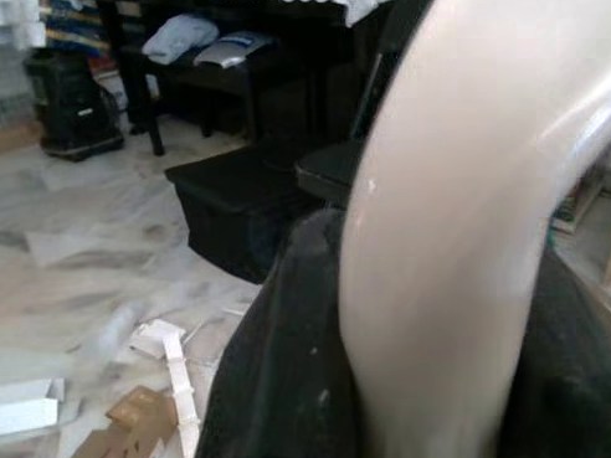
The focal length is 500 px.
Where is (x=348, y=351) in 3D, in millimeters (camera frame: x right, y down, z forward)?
(5, 15, 60)

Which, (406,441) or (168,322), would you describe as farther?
(168,322)

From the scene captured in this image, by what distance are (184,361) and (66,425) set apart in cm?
24.3

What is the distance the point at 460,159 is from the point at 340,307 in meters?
0.025

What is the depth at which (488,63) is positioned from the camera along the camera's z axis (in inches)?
2.52

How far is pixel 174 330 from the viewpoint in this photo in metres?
1.178

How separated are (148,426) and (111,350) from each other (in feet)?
0.912

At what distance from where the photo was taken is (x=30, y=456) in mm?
952

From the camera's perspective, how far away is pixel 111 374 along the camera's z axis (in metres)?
1.100

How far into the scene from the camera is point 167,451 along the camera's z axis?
936mm

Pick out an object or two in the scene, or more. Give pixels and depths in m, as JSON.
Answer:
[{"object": "cream dustpan handle", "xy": [487, 175], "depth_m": 0.065}]

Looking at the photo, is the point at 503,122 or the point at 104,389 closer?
the point at 503,122

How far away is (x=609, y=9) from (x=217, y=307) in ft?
4.091

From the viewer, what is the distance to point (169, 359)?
1078 mm

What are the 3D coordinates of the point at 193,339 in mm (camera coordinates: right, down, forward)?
(-256, 252, 1168)

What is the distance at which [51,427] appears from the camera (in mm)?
996

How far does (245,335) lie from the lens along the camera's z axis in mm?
63
